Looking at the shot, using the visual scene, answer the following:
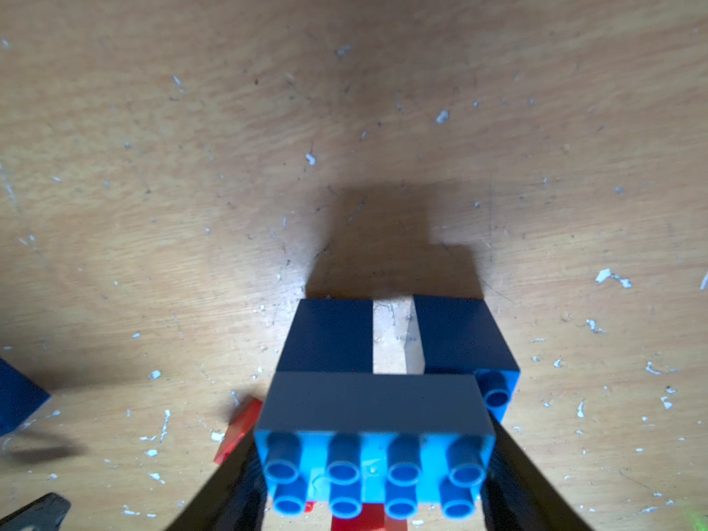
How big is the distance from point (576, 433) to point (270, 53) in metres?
0.221

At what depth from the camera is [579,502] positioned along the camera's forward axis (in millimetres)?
192

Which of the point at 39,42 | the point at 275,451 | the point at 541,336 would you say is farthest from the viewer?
the point at 541,336

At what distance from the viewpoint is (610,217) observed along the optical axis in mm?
108

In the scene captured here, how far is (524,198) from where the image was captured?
0.349 ft

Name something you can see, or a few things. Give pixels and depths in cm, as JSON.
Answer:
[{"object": "half-built giraffe", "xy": [374, 399], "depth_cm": 8.2}]

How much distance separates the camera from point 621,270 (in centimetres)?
11.7

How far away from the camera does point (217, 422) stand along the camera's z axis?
174mm

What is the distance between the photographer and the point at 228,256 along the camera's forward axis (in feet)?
0.408

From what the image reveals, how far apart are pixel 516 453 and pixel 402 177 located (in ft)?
0.270

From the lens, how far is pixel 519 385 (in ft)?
0.484

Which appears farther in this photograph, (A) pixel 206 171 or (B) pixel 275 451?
(A) pixel 206 171

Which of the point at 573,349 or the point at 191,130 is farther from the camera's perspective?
the point at 573,349

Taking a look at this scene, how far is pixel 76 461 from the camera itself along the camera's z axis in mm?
200

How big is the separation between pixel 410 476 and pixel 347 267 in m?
0.072

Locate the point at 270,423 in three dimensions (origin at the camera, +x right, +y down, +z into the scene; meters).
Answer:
(-0.021, 0.037, 0.076)

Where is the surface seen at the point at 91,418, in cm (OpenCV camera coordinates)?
(-15.3, 8.3, 17.9)

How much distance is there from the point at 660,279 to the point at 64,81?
229mm
